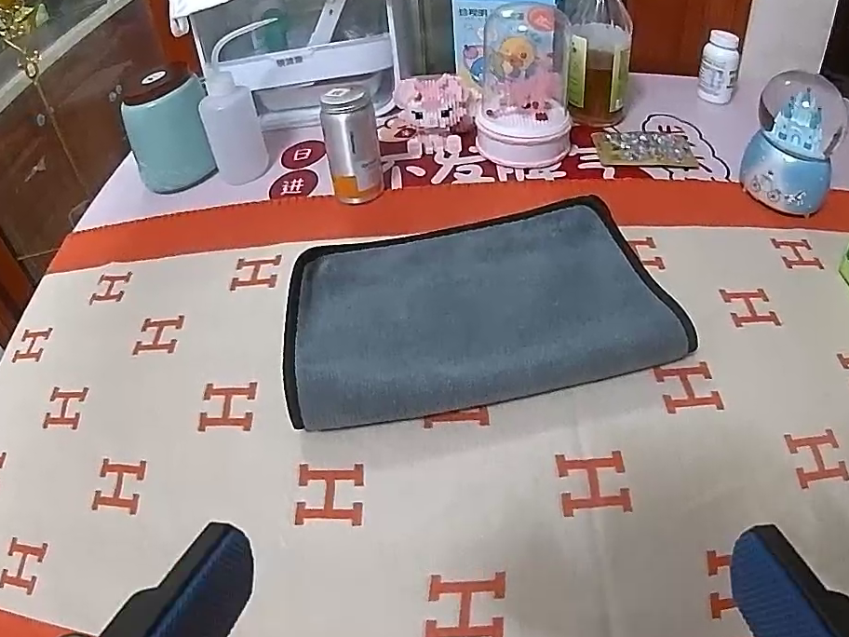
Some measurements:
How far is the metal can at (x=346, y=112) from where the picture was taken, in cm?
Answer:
About 48.5 cm.
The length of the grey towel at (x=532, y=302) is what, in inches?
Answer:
It comes to about 11.7 in.
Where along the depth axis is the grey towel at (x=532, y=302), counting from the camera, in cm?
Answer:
Roughly 45.2 cm.
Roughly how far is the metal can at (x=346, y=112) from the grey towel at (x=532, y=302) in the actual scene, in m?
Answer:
About 0.251 m.
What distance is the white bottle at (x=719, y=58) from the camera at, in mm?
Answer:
Depth: 647 mm.
